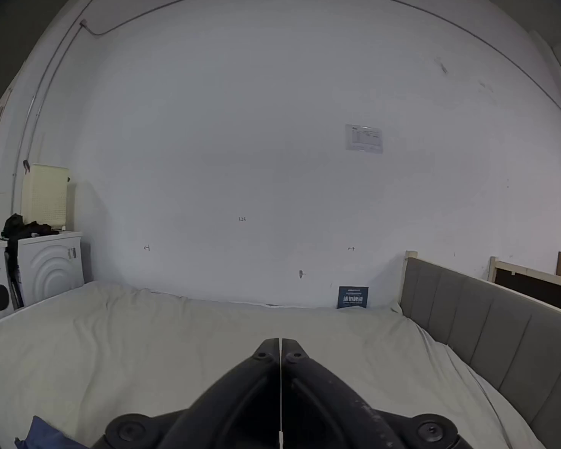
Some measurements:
What is the true 3D distance from the spot at pixel (340,64) to the spot at pixel (323,226)?
A. 73.7 cm
B. 108.0 cm
C. 50.3 cm
=> B
What is the true 3D distance from the spot at pixel (292,206) to the spot at pixel (182,294)?
A. 49.7 cm
B. 85.3 cm
=> B
What is the true 3D distance from the spot at pixel (182,275) to the spot at pixel (387,98)?
A. 169.2 cm
B. 698.3 cm
C. 343.8 cm
D. 1418.6 cm
=> A
From this vantage point, how far off is the spot at pixel (323,226)?
A. 115.9 cm
B. 218.1 cm
=> A
Give me the range from the camera to the spot at pixel (182,275).
A. 25.3 cm
B. 120.2 cm
C. 55.1 cm
=> B
Give me the range from the camera to the spot at pixel (260,312).
A. 160.6 cm
B. 259.2 cm
C. 99.5 cm
=> C
how far away is the spot at pixel (387,98) from the camera in this shot
A. 24.2 cm
B. 113.2 cm
C. 245.0 cm
D. 52.3 cm
=> B
Is the spot at pixel (182,294) out past 62 cm from the camera?
A. Yes
B. No
=> A
